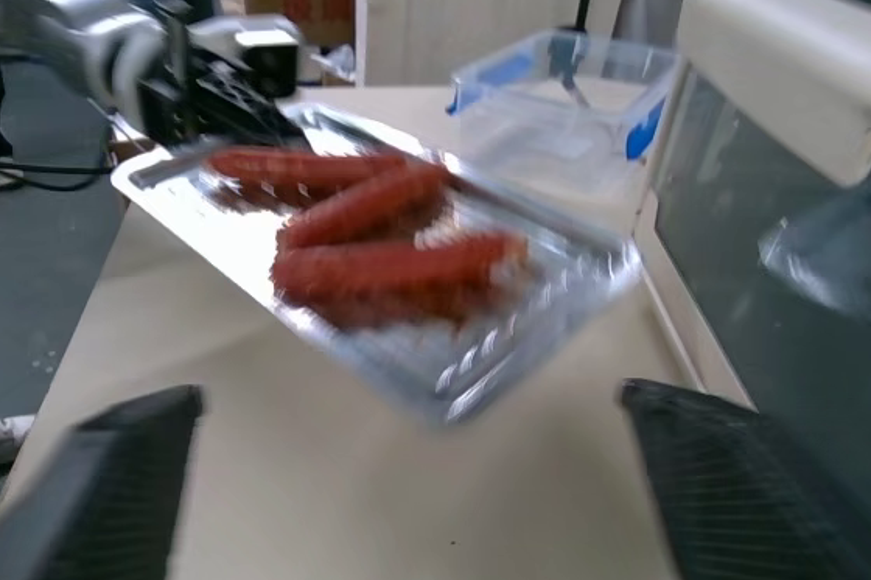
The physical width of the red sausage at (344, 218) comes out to 2.3 centimetres.
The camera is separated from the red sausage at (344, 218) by 27.7 centimetres.
